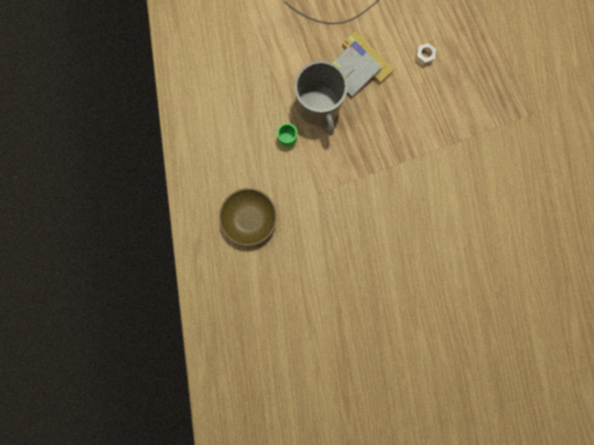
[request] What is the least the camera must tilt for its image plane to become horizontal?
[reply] 5°
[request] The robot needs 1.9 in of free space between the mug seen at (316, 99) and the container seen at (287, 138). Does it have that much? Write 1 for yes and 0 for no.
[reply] 0
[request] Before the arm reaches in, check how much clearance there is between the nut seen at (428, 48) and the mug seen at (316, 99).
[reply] 6.2 in
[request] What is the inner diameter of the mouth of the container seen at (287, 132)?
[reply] 1.2 in
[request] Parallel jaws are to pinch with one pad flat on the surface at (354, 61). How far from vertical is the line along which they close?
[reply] 12°
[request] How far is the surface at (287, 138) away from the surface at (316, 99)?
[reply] 3.6 in
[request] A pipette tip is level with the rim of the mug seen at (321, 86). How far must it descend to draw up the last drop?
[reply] 2.9 in
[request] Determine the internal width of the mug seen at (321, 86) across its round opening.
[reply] 3.1 in
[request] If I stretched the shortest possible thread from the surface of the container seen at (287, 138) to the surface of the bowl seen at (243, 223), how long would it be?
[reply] 3.7 in
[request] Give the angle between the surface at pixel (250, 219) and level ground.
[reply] 0°
